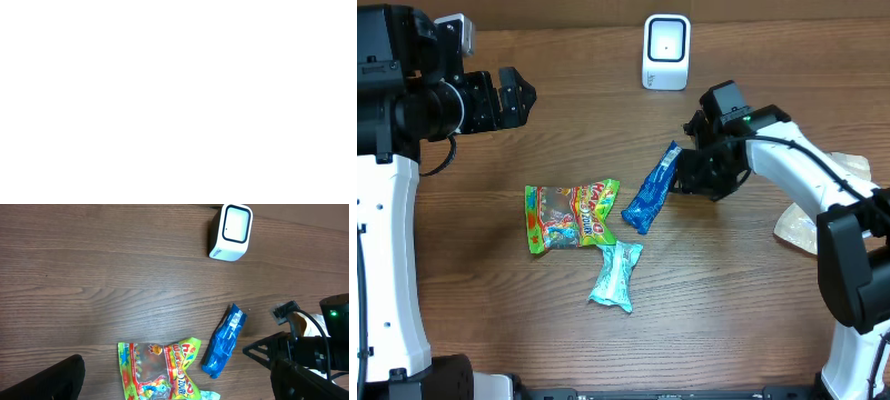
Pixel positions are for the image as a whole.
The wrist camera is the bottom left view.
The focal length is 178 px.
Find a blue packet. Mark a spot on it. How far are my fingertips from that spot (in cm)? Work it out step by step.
Where the fingertips would meet: at (173, 364), depth ≈ 9.5 cm
Blue packet: at (223, 346), depth ≈ 41.3 cm
Forward = object depth - fingertip depth = 41.3 - 9.5 = 31.8 cm
Right of the fingertips ≈ 11.3 cm
Down from the fingertips ≈ 7.0 cm
Total distance = √(forward² + right² + down²) = √(31.8² + 11.3² + 7.0²) = 34.5 cm
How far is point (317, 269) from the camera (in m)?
0.607
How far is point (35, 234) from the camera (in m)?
0.376
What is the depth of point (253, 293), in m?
0.511
